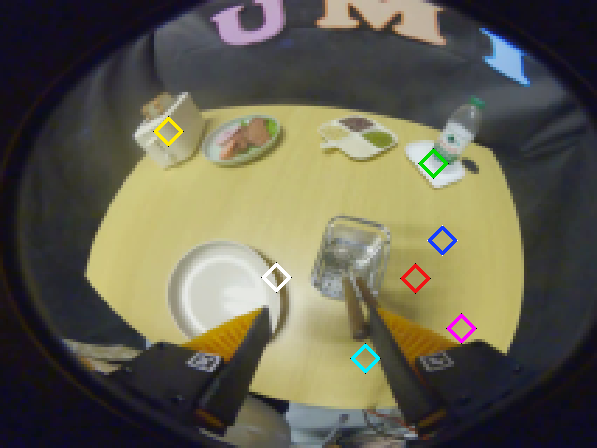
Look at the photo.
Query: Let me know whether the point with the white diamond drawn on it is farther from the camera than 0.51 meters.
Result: Nope
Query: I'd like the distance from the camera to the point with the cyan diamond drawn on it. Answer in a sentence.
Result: The point with the cyan diamond drawn on it appears at a camera distance of 0.227 meters.
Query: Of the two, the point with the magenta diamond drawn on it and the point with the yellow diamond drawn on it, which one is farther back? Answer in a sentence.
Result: Between the point with the magenta diamond drawn on it and the point with the yellow diamond drawn on it, the more distant from the lens is the point with the yellow diamond drawn on it.
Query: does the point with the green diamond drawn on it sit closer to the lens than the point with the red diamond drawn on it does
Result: Nope
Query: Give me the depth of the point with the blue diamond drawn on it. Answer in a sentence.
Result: The point with the blue diamond drawn on it has a depth from the camera of 0.293 meters.
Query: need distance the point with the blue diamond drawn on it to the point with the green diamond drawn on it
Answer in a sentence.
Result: Measured in 3D, the distance from the point with the blue diamond drawn on it to the point with the green diamond drawn on it is 0.192 meters.
